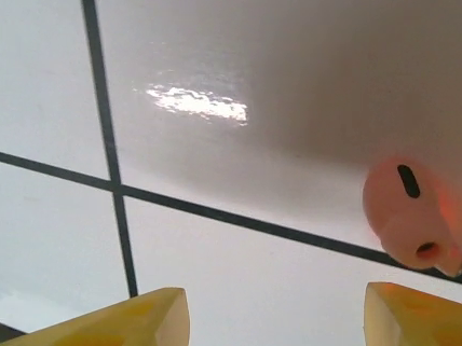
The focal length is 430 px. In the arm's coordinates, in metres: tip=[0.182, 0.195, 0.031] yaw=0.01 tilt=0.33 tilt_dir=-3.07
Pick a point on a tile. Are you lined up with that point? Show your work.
Tile: pixel (24, 239)
Where the gripper would land: (301, 242)
Offset right in the image ≈ -0.102 m
Offset up in the image ≈ -0.024 m
Image right, in the arm's axes = (cos(yaw), sin(yaw)) = (cos(0.01), sin(0.01)) = (1.000, 0.010)
Image up, in the arm's axes = (-sin(yaw), cos(yaw)) = (-0.010, 1.000)
Move = offset right * image right + offset up * image up = -0.102 * (1.000, 0.010) + (-0.024) * (-0.010, 1.000) = (-0.102, -0.025) m
Goal = tip + move = (0.182, 0.195) + (-0.102, -0.025) = (0.080, 0.170) m
Distance to move = sqrt((-0.102)^2 + (-0.025)^2) = 0.105 m
Lined up (within 0.02 m)? 0.105 >= 0.02, so no
